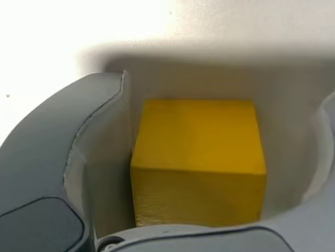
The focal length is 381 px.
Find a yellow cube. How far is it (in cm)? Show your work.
Location: (198, 158)
Edges: (131, 163), (265, 163)
Size in pixels = 265 − 131 = 134 px
True size ≈ 4.0 cm
Depth = focal length × true size / size in pixels = 381 × 4.0 / 134 = 11.4 cm
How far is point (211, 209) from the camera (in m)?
0.117
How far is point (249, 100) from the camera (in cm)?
13.9
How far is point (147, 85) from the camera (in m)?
0.144
